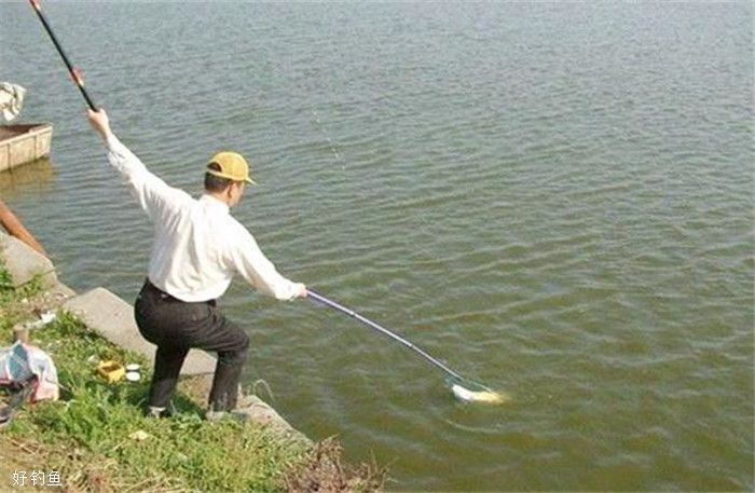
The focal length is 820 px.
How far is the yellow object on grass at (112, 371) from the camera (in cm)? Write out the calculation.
Edge pixels: (96, 370), (125, 370)
Physical size: about 22.4 cm
Apparent size = 125 - 96 = 29 px
Depth = focal length * physical size / apparent size = 820 * 22.4 / 29 = 633.4 cm
